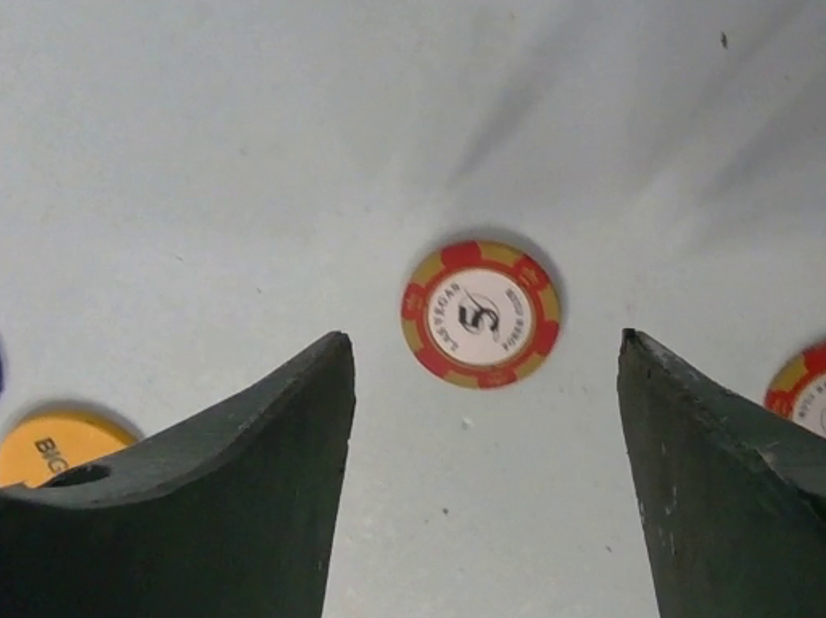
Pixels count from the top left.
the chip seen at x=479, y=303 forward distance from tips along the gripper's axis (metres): 0.022
